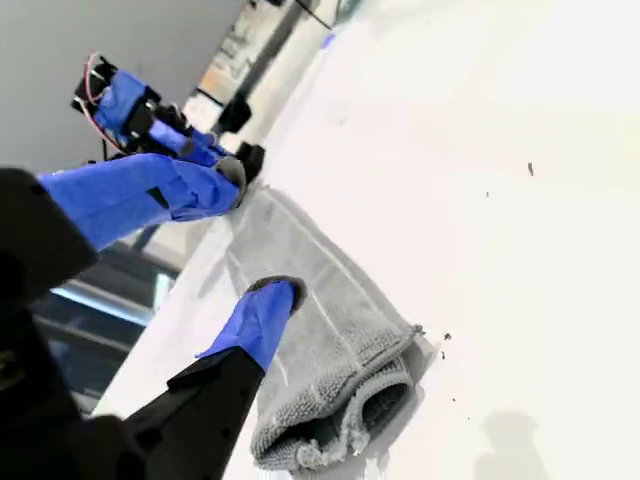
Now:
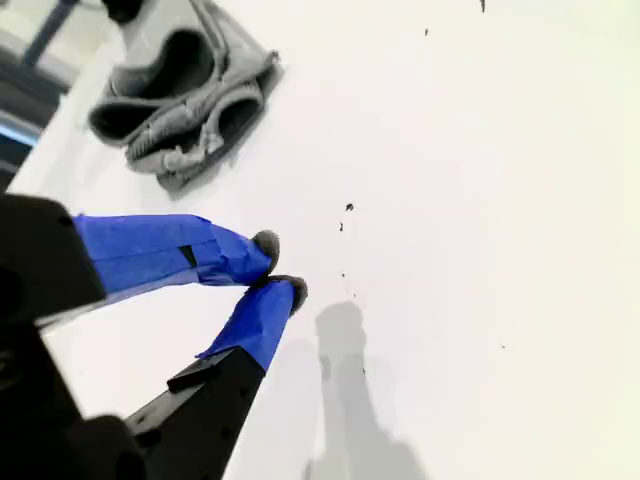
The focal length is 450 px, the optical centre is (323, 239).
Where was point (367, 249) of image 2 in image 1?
[472, 385]
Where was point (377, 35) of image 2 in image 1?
[450, 207]
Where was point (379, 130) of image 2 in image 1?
[465, 281]
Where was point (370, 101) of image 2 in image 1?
[453, 258]
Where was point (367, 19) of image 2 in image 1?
[439, 195]
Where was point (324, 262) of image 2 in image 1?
[433, 400]
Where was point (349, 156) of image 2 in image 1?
[441, 304]
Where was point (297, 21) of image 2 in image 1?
[379, 200]
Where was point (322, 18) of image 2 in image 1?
[400, 197]
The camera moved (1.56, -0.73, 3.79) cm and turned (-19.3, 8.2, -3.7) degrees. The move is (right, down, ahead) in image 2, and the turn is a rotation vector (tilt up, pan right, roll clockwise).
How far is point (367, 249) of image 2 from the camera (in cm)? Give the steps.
Match in image 1: (472, 385)
Lens distortion: small
Corrected for the turn = (472, 385) rotated by (19.3, -8.2, 3.7) degrees = (393, 233)
Shift in x = 393 - 367 = 26 px
Pixels from centre = 393 - 323 = 70 px
Depth = (focal length * move right - pixels from centre * move ahead) / shift = (450 * 1.56 - 70 * 3.79) / 26 = (702 - 265.3) / 26 = 436.7 / 26 = 16.8 cm
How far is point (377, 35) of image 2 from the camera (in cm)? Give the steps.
Match in image 1: (450, 207)
Lens distortion: small
Corrected for the turn = (450, 207) rotated by (19.3, -8.2, 3.7) degrees = (397, 55)
Shift in x = 397 - 377 = 20 px
Pixels from centre = 397 - 323 = 74 px
Depth = (focal length * move right - pixels from centre * move ahead) / shift = (450 * 1.56 - 74 * 3.79) / 20 = (702 - 280.46) / 20 = 421.54 / 20 = 21.1 cm
